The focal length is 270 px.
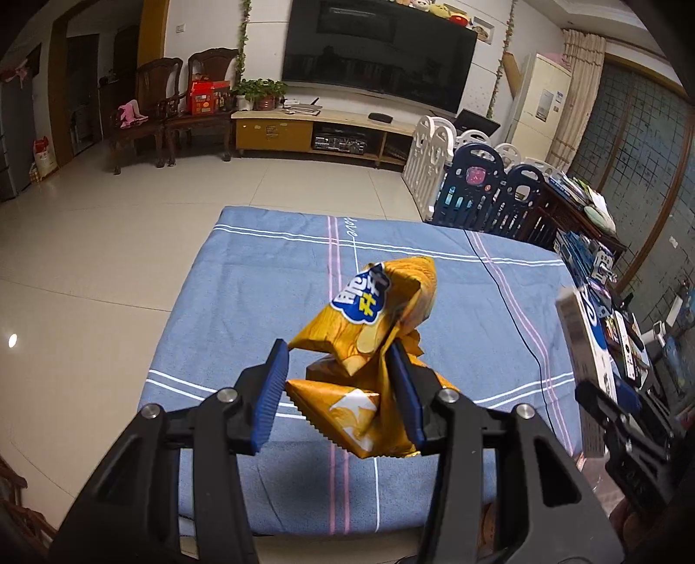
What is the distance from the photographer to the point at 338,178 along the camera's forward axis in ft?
6.161

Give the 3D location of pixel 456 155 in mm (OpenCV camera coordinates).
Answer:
(647, -669, 1232)

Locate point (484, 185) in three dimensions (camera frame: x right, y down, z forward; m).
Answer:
(0.864, -0.554, 1.332)

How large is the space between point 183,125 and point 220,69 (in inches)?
27.53

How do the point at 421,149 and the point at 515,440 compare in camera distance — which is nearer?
the point at 515,440

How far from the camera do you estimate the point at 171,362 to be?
0.890 feet

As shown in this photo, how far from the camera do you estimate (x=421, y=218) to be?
164.4 centimetres

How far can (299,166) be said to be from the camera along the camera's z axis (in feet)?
6.393

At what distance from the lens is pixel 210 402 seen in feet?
0.227

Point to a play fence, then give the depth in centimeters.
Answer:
[482,191], 136.2 centimeters

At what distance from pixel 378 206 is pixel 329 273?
4.410ft

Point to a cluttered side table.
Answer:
(608, 278)

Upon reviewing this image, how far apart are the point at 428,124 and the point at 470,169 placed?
0.532m

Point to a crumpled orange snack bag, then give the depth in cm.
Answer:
[369, 347], 11.4 cm

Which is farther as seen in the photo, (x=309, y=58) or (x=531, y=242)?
(x=309, y=58)

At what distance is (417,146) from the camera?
177.0cm

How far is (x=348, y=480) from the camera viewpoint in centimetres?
21.2

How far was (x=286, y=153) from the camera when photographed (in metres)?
2.124

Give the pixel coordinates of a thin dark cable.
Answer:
[510, 313]

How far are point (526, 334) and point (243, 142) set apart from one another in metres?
2.204

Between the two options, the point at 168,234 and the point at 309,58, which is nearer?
the point at 168,234
